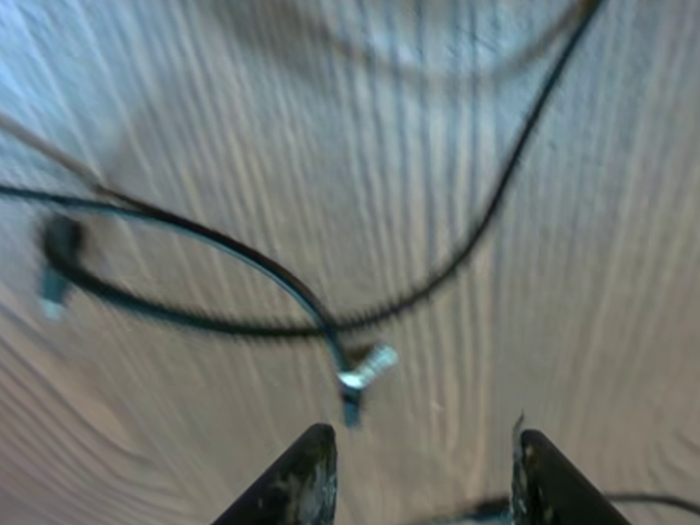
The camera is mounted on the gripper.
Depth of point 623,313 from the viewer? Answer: 20.1 cm.
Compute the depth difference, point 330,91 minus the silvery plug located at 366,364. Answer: -8.0 cm.
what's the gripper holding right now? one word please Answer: nothing
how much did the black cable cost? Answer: i can't tell what the cable cost from a photo.
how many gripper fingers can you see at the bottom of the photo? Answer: there are two gripper fingers.
